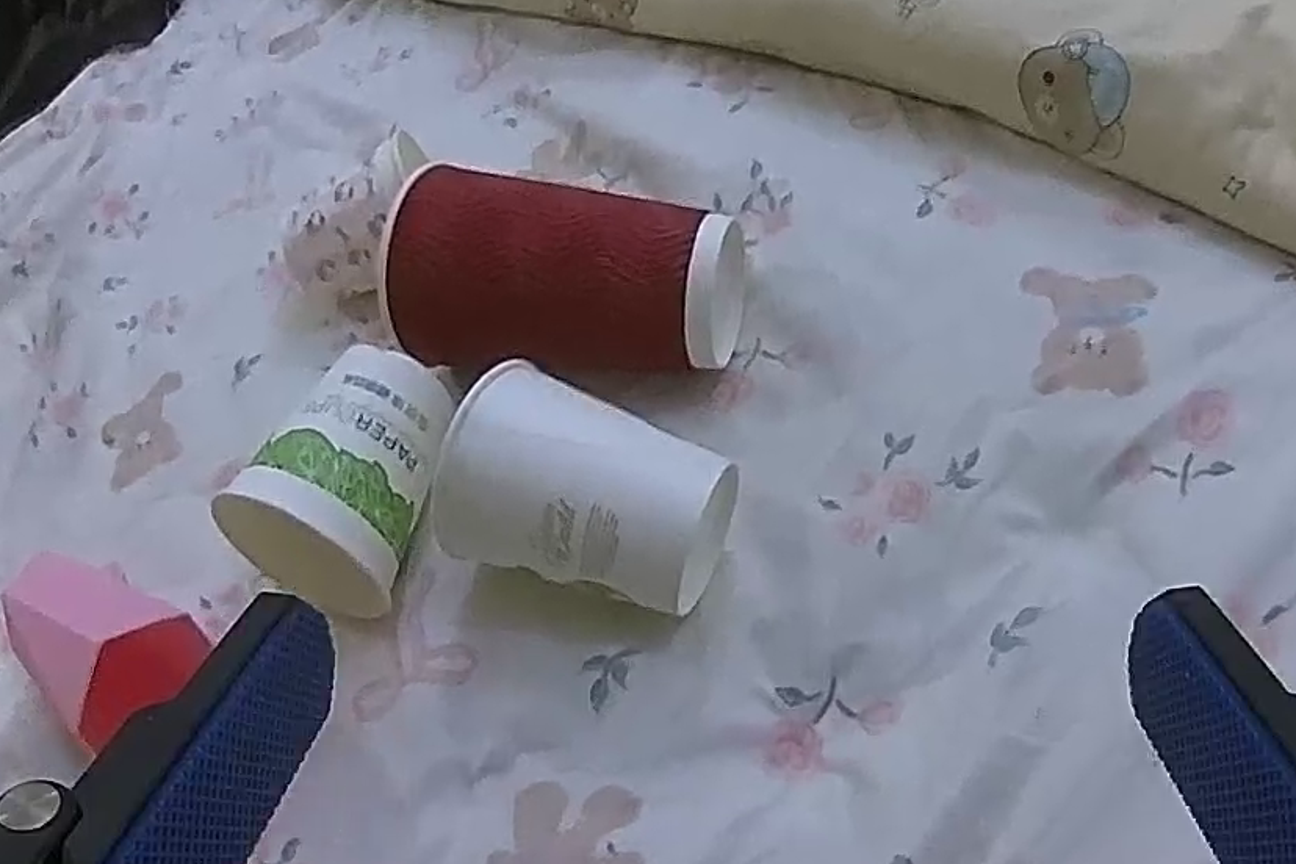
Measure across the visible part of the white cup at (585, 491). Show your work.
Physical size ≈ 5.6 cm
Opposite edges: (562, 582), (608, 405)
Size in pixels = √((608 − 562)² + (582 − 405)²) = 183 px
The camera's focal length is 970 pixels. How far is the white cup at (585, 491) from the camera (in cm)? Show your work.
Depth = focal length × physical size ÷ size in pixels = 970 × 5.6 ÷ 183 = 29.7 cm
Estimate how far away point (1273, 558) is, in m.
0.25
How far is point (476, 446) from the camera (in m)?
0.28
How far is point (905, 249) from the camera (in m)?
0.38
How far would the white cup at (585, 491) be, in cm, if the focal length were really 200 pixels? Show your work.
Depth = focal length × physical size ÷ size in pixels = 200 × 5.6 ÷ 183 = 6.1 cm
